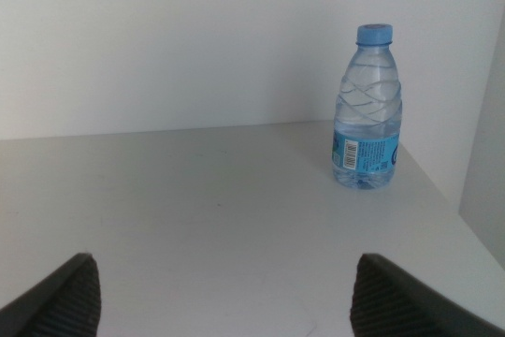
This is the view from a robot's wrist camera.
Q: I need to center on the colourful label at (365, 155). Shift left or right?
A: Right.
Q: The bottle at (368, 98), relative to the gripper: left side or right side?
A: Right, judging by the image.
Q: Camera distance of the bottle at (368, 98)? Give it in inches.
A: Somewhere near 15.9 inches.
Q: What is the remaining forward travel for the fingers to reach the colourful label at (365, 155)? Give it in inches.
A: Estimated 11.9 inches.
